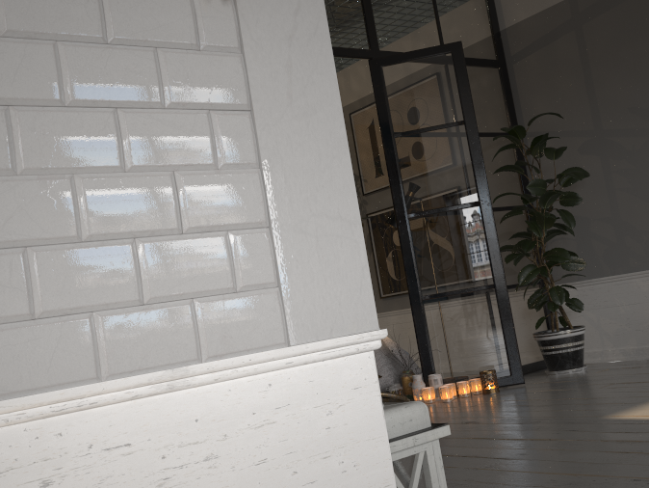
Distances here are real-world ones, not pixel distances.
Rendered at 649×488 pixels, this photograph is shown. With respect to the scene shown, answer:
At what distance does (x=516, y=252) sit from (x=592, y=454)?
2924 mm

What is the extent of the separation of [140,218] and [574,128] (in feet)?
16.9

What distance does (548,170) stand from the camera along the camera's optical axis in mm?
6370

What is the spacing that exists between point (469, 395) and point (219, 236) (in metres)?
4.03

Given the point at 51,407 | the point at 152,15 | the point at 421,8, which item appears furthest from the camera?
the point at 421,8

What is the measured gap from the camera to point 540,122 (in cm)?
639

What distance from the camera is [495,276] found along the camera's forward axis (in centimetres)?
556

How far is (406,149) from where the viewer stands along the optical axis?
571cm

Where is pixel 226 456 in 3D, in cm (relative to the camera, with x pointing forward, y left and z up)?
(159, 18, -39)

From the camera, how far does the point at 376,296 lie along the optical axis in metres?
8.10

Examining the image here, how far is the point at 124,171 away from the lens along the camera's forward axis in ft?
5.05

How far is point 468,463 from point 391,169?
2.78 m

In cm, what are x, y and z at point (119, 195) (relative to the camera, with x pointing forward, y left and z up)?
(152, 36, 9)

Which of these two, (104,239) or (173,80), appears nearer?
(104,239)

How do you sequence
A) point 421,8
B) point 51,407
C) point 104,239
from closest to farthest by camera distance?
point 51,407, point 104,239, point 421,8

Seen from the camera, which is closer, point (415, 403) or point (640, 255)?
point (415, 403)

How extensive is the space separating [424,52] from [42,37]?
4489 mm

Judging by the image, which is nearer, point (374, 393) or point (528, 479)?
point (374, 393)

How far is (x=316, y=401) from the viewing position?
172cm

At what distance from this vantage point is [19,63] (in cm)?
145

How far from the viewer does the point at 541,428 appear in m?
3.78

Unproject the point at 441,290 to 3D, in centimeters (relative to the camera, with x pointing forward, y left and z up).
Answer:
(562, -77, -31)

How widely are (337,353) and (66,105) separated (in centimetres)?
72
